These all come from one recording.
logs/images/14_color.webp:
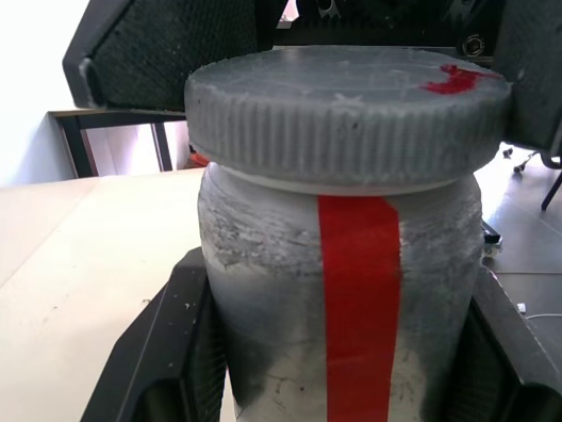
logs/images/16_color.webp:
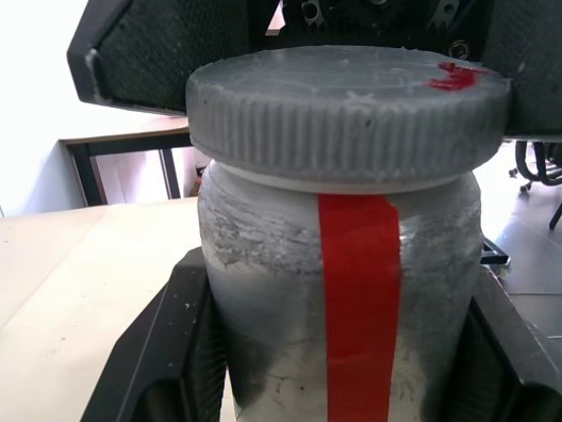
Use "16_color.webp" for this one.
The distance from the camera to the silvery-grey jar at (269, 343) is 63 mm.
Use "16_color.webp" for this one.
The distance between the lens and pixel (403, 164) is 51 mm.
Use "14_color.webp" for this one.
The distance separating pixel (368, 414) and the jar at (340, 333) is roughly 18 mm.
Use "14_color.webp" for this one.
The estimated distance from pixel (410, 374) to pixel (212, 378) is 33 mm.
